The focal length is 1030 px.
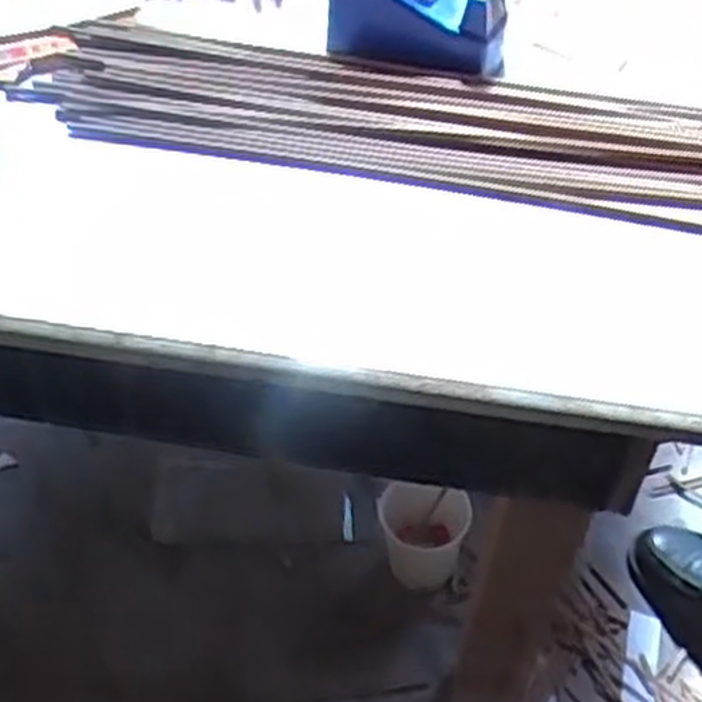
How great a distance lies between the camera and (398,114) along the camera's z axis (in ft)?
1.766

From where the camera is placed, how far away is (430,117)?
534 mm

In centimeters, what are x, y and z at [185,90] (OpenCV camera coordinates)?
(-8.8, -13.9, 54.9)

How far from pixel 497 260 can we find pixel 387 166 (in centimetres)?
13.0

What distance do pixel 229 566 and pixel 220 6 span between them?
1.482ft

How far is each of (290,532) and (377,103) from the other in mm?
450

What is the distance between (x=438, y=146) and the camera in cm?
52.6

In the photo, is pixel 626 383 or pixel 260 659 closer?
pixel 626 383

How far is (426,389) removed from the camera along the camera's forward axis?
41.9cm

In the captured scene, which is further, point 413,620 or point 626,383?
point 413,620

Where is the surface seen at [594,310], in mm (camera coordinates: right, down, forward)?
(162, -27, 679)

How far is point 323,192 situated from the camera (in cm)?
53.8

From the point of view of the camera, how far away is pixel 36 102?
0.553 metres

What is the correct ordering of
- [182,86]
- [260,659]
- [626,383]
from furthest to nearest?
[260,659] → [626,383] → [182,86]

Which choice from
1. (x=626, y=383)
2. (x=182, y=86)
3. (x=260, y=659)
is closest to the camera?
(x=182, y=86)

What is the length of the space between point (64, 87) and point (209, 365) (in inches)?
8.69

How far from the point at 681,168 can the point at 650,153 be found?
0.017m

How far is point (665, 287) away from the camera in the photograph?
27.17 inches

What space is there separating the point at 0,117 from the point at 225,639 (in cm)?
44.4

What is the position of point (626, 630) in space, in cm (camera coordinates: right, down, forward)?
(22.0, 22.3, 82.3)

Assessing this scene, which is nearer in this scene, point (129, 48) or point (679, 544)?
point (129, 48)

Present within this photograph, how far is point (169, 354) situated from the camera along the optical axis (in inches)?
16.89

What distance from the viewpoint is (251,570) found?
0.867 m
